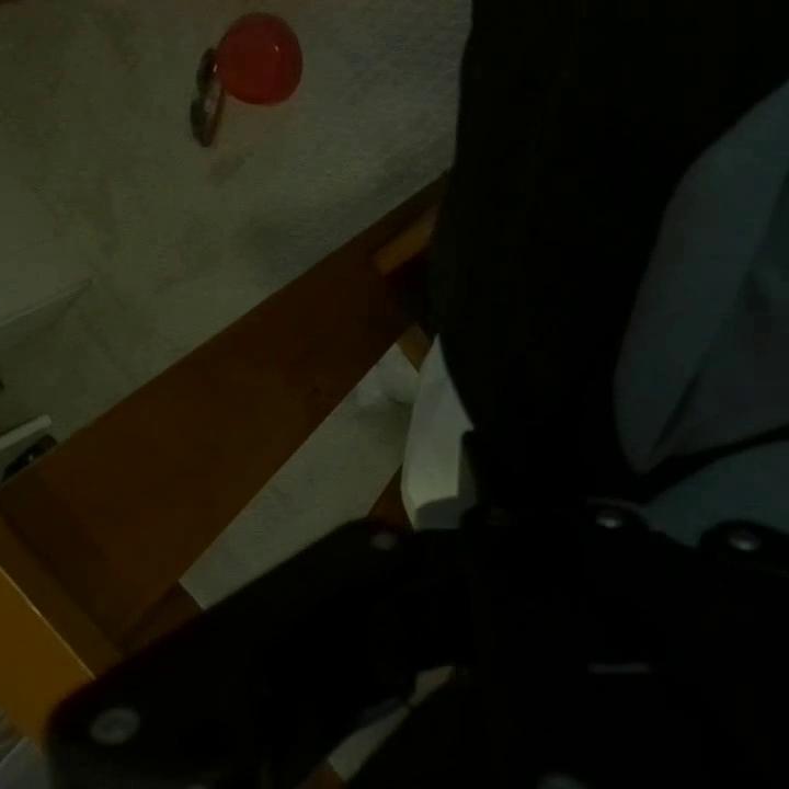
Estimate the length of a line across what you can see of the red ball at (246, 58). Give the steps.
True size ≈ 11.4 cm
Edges: (216, 58), (301, 58)
Apparent size = 301 - 216 = 85 px
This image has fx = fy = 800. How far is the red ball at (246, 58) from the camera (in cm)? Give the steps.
Distance from the camera = focal length × true size / apparent size = 800 × 11.4 / 85 = 107.3 cm
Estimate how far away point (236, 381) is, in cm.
41.4
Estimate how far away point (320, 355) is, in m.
0.48
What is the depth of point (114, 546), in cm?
31.7
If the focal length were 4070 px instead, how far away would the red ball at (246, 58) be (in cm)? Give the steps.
Distance from the camera = focal length × true size / apparent size = 4070 × 11.4 / 85 = 545.9 cm
